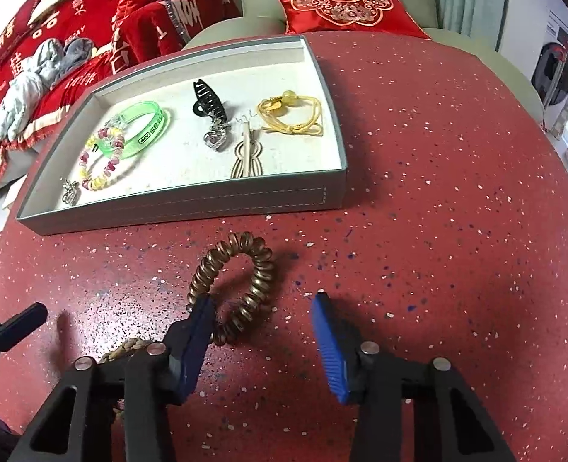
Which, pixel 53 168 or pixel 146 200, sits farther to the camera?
pixel 53 168

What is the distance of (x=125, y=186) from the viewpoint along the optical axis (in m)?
0.18

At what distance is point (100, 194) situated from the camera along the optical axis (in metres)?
0.18

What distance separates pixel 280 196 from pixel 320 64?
0.21 meters

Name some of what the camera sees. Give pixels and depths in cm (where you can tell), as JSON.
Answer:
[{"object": "red speckled round tabletop", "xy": [434, 243], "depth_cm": 13.9}, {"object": "silver heart pendant", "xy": [215, 137], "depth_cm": 18.4}, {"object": "beige hair clip", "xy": [247, 157], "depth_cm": 17.5}, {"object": "translucent green bangle", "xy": [146, 132]}, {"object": "bead", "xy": [291, 117], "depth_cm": 19.3}, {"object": "small silver charm", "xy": [71, 192], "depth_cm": 18.2}]

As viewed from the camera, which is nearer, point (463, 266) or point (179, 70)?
point (463, 266)

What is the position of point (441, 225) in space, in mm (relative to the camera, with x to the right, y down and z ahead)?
(103, -4, 144)

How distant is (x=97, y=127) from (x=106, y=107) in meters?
0.05

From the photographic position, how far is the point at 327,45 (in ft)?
0.90

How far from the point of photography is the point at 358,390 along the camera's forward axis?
63 mm

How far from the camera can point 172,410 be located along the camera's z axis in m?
0.10

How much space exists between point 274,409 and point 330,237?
9.9cm

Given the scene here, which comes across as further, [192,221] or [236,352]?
[192,221]

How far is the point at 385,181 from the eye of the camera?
0.16 metres

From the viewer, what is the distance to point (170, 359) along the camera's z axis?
6.9 cm

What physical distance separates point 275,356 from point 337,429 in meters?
0.05

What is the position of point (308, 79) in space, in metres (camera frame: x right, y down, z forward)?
(0.027, -0.150, 0.222)

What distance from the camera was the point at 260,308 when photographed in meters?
0.13
